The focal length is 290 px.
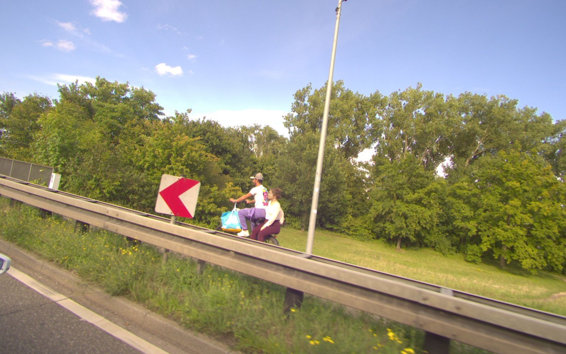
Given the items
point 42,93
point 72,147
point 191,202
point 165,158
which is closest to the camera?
point 191,202

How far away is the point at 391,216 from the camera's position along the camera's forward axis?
119 ft

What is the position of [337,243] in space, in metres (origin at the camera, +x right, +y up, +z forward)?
(6.41, -6.71, 34.81)

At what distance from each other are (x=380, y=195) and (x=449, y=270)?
11906 mm

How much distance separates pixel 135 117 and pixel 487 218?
131 ft

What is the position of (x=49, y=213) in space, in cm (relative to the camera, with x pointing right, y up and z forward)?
(-446, -53, 552)

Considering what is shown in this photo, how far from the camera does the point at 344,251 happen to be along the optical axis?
28.3m

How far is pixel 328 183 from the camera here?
34863mm

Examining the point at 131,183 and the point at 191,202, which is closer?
the point at 191,202

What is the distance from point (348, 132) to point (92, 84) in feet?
115

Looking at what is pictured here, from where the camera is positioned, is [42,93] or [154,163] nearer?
[154,163]

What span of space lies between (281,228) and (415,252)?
37.2 meters

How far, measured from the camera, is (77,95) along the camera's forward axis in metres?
22.3

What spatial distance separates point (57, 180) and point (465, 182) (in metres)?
44.6

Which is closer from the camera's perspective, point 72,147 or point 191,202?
point 191,202

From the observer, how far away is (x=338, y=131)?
49.9 m

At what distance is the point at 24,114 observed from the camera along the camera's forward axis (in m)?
20.0

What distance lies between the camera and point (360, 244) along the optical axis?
37.2 m

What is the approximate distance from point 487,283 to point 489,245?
16.4m

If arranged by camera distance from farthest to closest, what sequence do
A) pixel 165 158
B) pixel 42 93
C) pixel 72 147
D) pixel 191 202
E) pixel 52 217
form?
pixel 42 93
pixel 165 158
pixel 72 147
pixel 52 217
pixel 191 202

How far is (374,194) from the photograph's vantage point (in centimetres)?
4112

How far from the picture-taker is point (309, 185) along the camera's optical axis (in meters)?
34.8

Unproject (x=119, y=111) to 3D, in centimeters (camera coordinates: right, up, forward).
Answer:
(-1263, 544, 2236)
